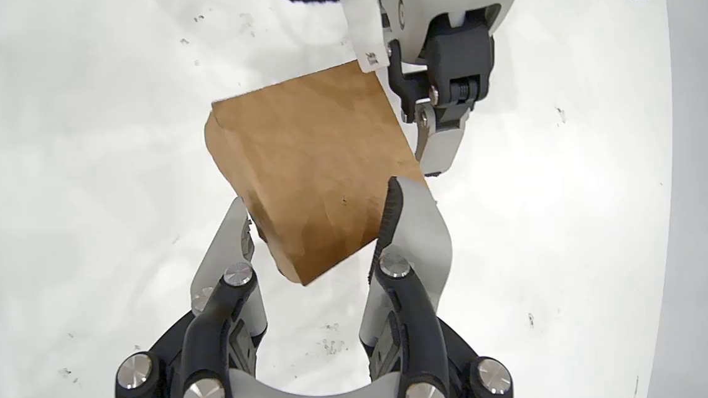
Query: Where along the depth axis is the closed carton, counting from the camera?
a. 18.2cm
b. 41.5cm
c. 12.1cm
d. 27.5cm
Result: c
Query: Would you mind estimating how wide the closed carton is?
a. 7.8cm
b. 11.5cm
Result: a
